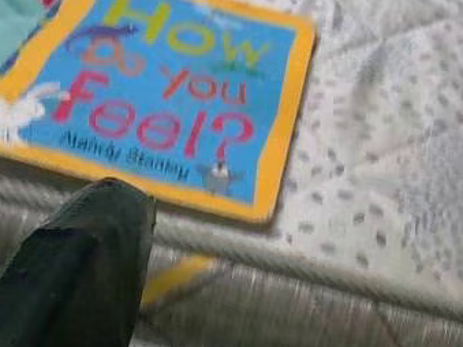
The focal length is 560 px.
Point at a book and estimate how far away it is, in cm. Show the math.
Location: (146, 88)
Endpoints: (18, 50), (293, 125)
Apparent size = sqrt((293 - 18)^2 + (125 - 50)^2) = 285 px
True size: about 16.6 cm
Depth = focal length * true size / apparent size = 560 * 16.6 / 285 = 32.6 cm
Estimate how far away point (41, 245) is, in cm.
7.1
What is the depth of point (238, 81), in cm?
34.6
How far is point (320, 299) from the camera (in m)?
0.270
